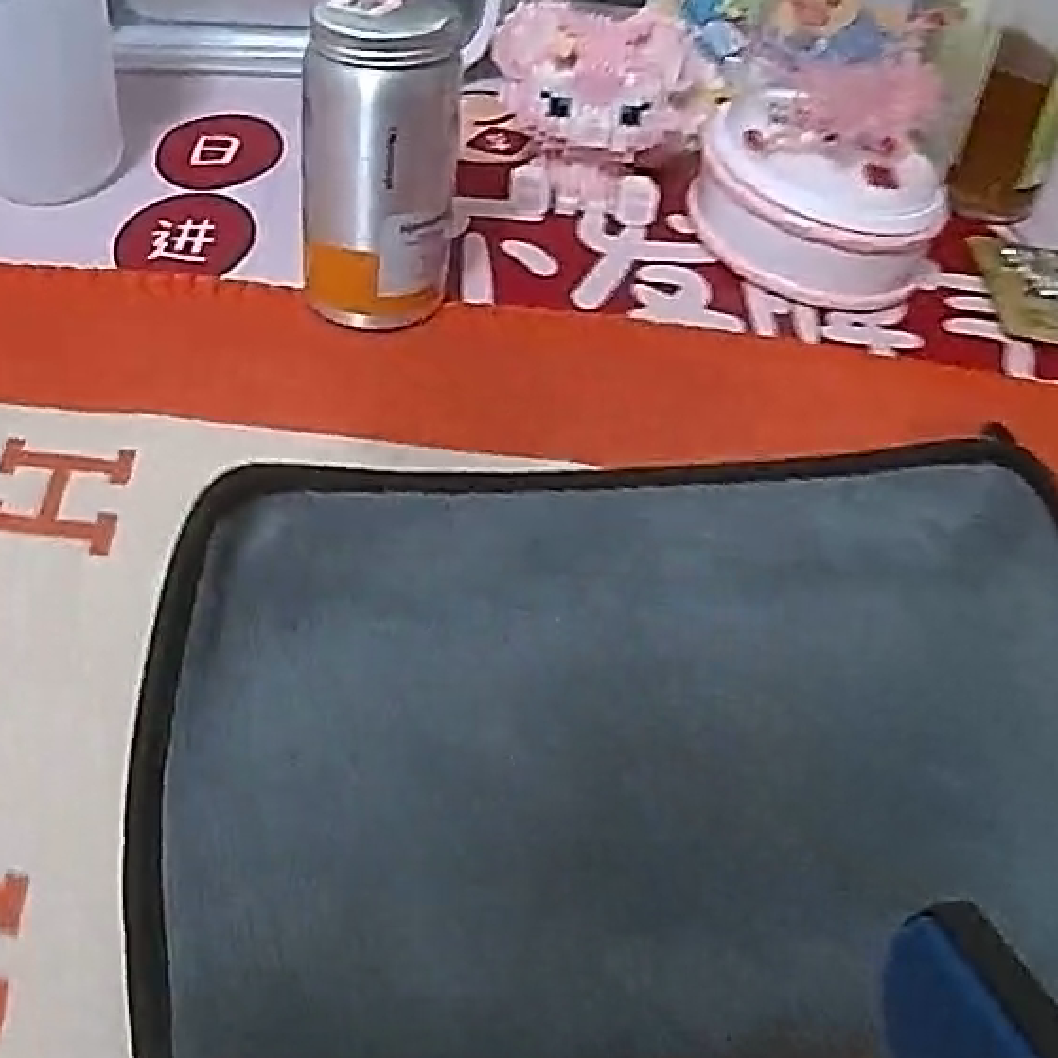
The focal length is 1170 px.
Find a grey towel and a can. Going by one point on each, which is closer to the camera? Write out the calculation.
Grey towel: at (523, 782), depth ≈ 29.1 cm
Can: at (387, 55), depth ≈ 33.6 cm
Compare the depths: 29.1 < 33.6
Closer: grey towel
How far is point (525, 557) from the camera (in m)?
0.34
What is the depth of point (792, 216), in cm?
41.0
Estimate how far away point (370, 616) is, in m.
0.32
